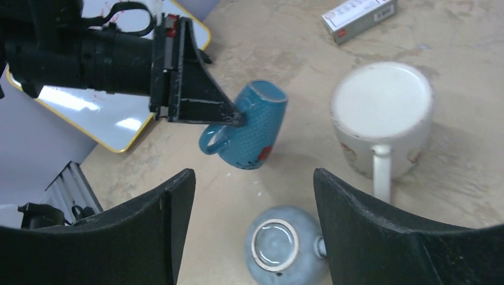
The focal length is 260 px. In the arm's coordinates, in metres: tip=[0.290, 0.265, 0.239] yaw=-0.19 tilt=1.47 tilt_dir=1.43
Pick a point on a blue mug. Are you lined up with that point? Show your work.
Blue mug: pixel (242, 145)
Going straight down, the gripper lands at: (333, 245)
Offset right in the picture ≈ -0.073 m
Offset up in the picture ≈ 0.104 m
Picture right, in the arm's axes = (cos(yaw), sin(yaw)) = (cos(-0.19), sin(-0.19)) = (0.982, -0.189)
Picture up, in the arm's axes = (-sin(yaw), cos(yaw)) = (0.189, 0.982)
Move = offset right · picture right + offset up · picture up = -0.073 · (0.982, -0.189) + 0.104 · (0.189, 0.982) = (-0.052, 0.116) m
Goal = tip + move = (0.290, 0.265) + (-0.052, 0.116) = (0.238, 0.381) m
Distance to move = √((-0.052)² + 0.116²) = 0.127 m
Lined up (within 0.02 m)? 0.127 ≥ 0.02, so no
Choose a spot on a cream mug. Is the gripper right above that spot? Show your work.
Cream mug: pixel (384, 95)
Going straight down, the gripper lands at: (333, 245)
Offset right in the picture ≈ 0.093 m
Offset up in the picture ≈ 0.118 m
Picture right, in the arm's axes = (cos(yaw), sin(yaw)) = (cos(-0.19), sin(-0.19)) = (0.982, -0.189)
Picture up, in the arm's axes = (-sin(yaw), cos(yaw)) = (0.189, 0.982)
Move = offset right · picture right + offset up · picture up = 0.093 · (0.982, -0.189) + 0.118 · (0.189, 0.982) = (0.114, 0.098) m
Goal = tip + move = (0.290, 0.265) + (0.114, 0.098) = (0.404, 0.363) m
Distance to move = √(0.114² + 0.098²) = 0.150 m
Lined up (within 0.02 m)? 0.150 ≥ 0.02, so no
